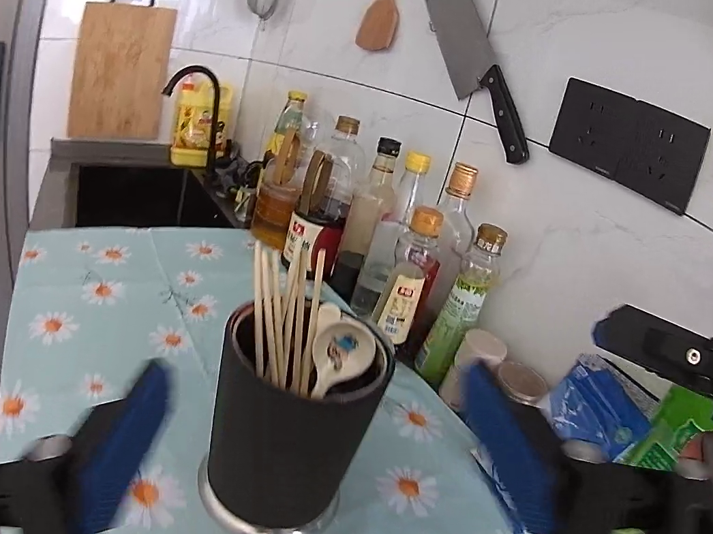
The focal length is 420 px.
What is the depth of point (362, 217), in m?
0.590
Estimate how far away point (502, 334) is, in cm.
47.0
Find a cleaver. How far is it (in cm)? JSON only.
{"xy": [455, 21], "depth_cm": 48.4}
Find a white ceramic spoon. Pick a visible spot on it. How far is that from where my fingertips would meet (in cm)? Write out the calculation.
Where the fingertips would meet: at (319, 363), depth ~ 13.1 cm
White ceramic spoon: at (345, 344), depth ~ 28.5 cm
Forward = object depth - fingertip depth = 28.5 - 13.1 = 15.4 cm
Right of the fingertips ~ 1.8 cm
Down from the fingertips ~ 2.7 cm
Total distance = sqrt(forward**2 + right**2 + down**2) = sqrt(15.4**2 + 1.8**2 + 2.7**2) = 15.7 cm
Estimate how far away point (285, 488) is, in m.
0.237
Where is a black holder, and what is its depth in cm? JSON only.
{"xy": [281, 451], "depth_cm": 22.3}
